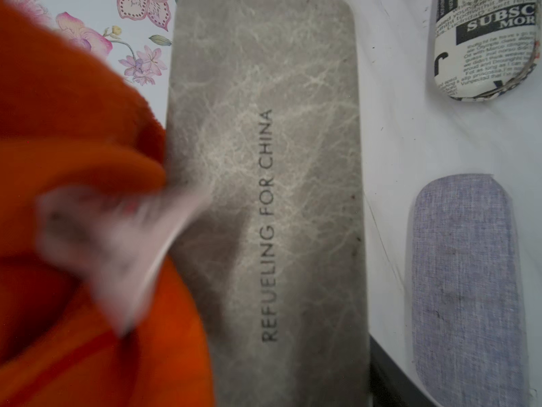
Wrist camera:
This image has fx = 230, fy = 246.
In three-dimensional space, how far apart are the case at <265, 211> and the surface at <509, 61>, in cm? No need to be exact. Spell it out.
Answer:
Twenty-two centimetres.
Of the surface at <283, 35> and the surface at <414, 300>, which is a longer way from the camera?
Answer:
The surface at <414, 300>.
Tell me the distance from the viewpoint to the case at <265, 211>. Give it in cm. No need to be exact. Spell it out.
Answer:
Seven centimetres.
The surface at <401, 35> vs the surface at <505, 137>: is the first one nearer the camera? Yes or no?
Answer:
No.
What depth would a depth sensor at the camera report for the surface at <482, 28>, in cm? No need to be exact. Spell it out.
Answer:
Eighteen centimetres.
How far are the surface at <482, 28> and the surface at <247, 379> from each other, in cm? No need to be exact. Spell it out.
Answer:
Twenty-seven centimetres.
